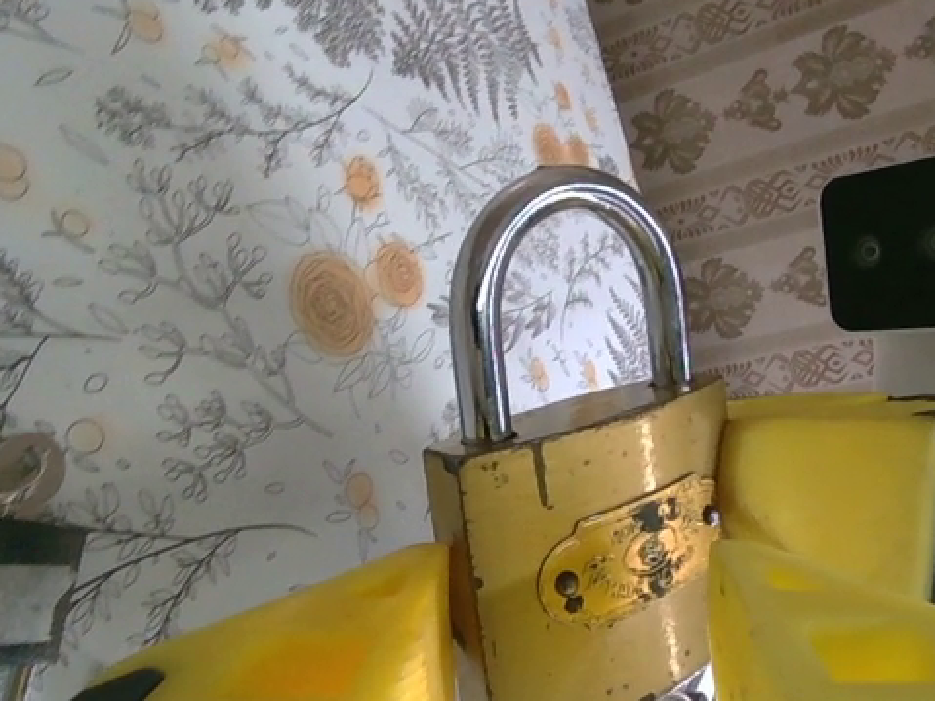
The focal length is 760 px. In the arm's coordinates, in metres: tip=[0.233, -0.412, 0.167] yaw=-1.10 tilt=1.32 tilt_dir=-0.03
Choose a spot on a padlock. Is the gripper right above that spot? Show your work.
Padlock: pixel (572, 506)
Spot straight below the gripper: (591, 582)
Error right in the picture ≈ -0.006 m
Error up in the picture ≈ 0.008 m
Picture right, in the arm's axes = (cos(yaw), sin(yaw)) = (cos(-1.10), sin(-1.10)) = (0.454, -0.891)
Picture up, in the arm's axes = (-sin(yaw), cos(yaw)) = (0.891, 0.454)
Move = error right × picture right + error up × picture up = -0.006 × (0.454, -0.891) + 0.008 × (0.891, 0.454) = (0.004, 0.009) m
Goal = tip + move = (0.233, -0.412) + (0.004, 0.009) = (0.237, -0.403) m
Length of the move = √(0.004² + 0.009²) = 0.010 m
Lined up (within 0.02 m)? 0.010 < 0.02, so yes
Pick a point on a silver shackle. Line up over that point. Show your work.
Silver shackle: pixel (551, 190)
Spot straight below the gripper: (591, 582)
Error right in the picture ≈ -0.021 m
Error up in the picture ≈ 0.045 m
Picture right, in the arm's axes = (cos(yaw), sin(yaw)) = (cos(-1.10), sin(-1.10)) = (0.454, -0.891)
Picture up, in the arm's axes = (-sin(yaw), cos(yaw)) = (0.891, 0.454)
Move = error right × picture right + error up × picture up = -0.021 × (0.454, -0.891) + 0.045 × (0.891, 0.454) = (0.031, 0.039) m
Goal = tip + move = (0.233, -0.412) + (0.031, 0.039) = (0.264, -0.373) m
Length of the move = √(0.031² + 0.039²) = 0.050 m
Already lined up (within 0.02 m)? 0.050 ≥ 0.02, so no
